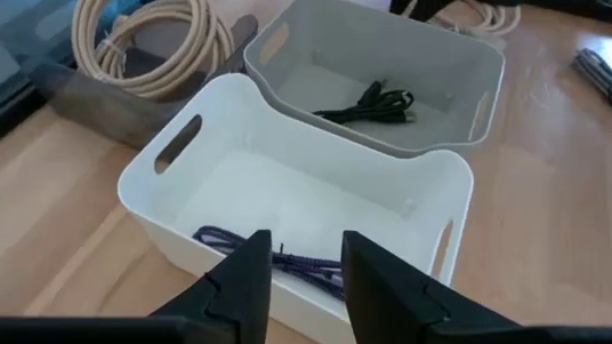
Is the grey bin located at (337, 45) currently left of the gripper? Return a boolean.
False
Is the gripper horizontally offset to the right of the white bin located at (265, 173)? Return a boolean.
True
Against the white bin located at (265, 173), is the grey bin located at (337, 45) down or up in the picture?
Up
